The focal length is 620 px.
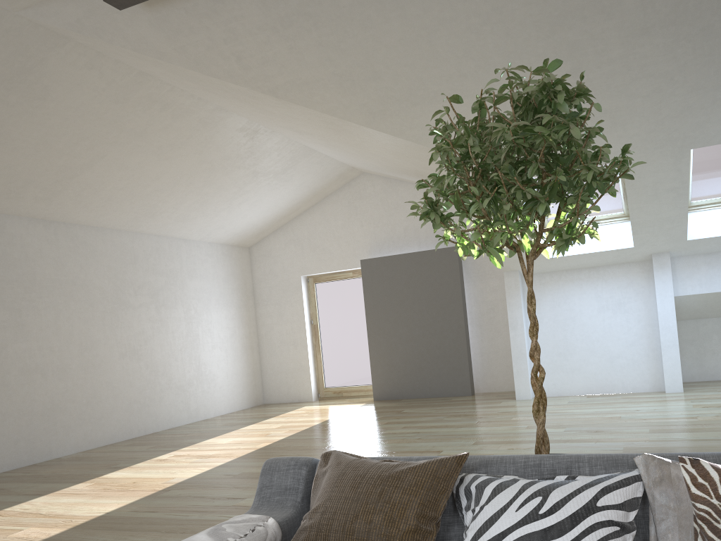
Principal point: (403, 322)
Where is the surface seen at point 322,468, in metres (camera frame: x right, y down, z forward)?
(-0.27, 0.49, 2.10)

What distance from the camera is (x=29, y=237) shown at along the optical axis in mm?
7102

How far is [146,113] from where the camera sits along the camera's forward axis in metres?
6.34

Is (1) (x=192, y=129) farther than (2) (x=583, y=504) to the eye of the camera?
Yes

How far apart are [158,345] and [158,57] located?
4.79 metres

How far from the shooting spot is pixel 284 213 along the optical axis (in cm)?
1028

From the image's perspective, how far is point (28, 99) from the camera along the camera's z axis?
17.9ft

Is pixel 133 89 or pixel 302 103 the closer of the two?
pixel 302 103

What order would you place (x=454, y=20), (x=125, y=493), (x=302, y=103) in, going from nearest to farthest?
(x=454, y=20), (x=125, y=493), (x=302, y=103)

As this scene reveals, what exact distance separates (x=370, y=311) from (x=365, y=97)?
4923mm

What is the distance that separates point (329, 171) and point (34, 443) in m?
5.38

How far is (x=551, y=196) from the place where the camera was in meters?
2.01

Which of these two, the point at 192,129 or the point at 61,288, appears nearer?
the point at 192,129

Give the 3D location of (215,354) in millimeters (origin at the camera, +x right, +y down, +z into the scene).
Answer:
(-2993, 512, 9912)

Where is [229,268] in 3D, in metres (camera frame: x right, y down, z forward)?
(-2.92, -0.90, 10.45)

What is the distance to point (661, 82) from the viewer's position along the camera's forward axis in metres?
4.95

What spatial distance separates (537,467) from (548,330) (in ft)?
21.8

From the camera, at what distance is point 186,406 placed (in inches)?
363

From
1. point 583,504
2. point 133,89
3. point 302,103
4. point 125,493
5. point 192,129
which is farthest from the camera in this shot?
point 192,129

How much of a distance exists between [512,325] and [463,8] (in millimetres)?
4677

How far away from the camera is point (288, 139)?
8108mm

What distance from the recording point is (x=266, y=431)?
769 cm

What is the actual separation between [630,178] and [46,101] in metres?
5.42
